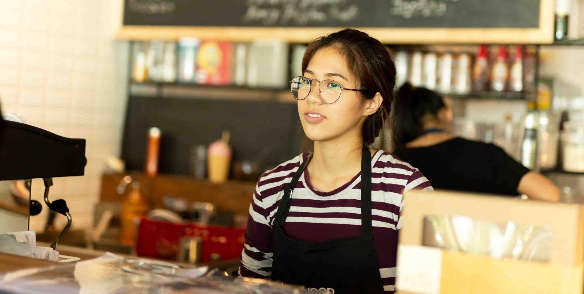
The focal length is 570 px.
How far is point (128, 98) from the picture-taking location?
3586 mm

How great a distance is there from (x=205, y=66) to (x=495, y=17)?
5.37 feet

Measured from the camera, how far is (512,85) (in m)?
2.96

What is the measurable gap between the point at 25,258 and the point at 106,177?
2445mm

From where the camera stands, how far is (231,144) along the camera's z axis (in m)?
3.38

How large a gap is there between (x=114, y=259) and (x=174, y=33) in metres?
2.44

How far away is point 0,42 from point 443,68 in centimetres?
225

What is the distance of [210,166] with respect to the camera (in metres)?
3.27

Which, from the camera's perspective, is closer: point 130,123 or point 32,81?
point 32,81

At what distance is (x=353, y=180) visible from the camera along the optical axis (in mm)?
1432

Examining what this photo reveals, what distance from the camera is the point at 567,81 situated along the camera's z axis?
4879mm

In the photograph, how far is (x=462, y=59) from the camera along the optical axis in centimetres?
308

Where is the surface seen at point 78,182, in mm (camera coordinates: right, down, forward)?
(-1226, 201, 3258)

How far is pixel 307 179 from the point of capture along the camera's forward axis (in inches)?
58.9

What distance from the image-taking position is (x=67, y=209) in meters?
1.35

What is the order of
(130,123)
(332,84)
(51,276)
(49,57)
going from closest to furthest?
(51,276)
(332,84)
(49,57)
(130,123)

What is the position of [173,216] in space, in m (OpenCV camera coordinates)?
(-0.59, 0.34, 2.82)

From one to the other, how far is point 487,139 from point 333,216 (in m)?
1.95

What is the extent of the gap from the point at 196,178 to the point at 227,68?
0.67 meters

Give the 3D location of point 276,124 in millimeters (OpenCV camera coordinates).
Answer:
(-88, -130, 3268)

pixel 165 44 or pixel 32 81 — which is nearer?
pixel 32 81

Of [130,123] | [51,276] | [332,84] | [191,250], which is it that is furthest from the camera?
[130,123]
